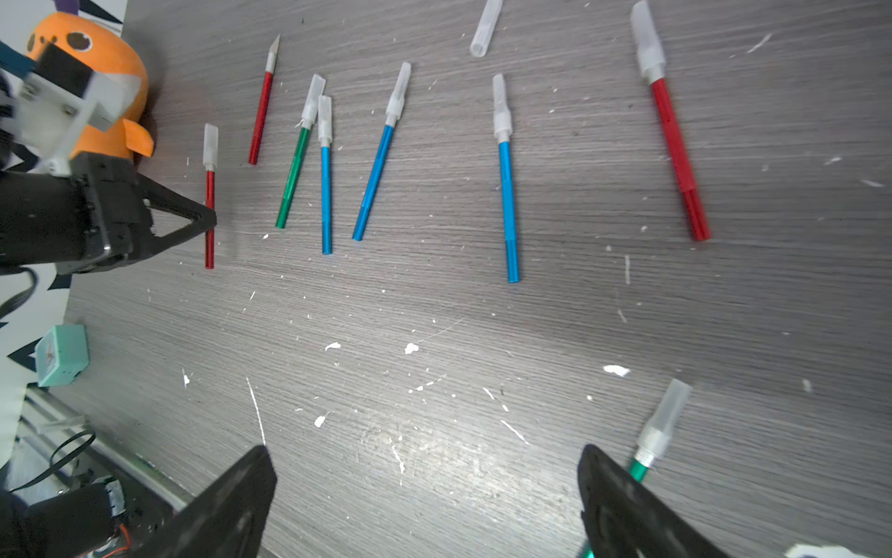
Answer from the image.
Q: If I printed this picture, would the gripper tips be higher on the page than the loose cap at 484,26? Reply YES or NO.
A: NO.
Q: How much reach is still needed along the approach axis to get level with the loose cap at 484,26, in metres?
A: 0.235 m.
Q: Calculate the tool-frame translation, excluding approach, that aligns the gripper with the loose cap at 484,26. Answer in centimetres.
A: 3.9 cm to the right, 14.5 cm up.
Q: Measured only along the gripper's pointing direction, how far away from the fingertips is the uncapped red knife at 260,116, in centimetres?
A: 31.4 cm.
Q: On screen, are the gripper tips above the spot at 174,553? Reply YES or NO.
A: YES.
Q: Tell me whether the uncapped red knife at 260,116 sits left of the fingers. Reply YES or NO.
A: YES.
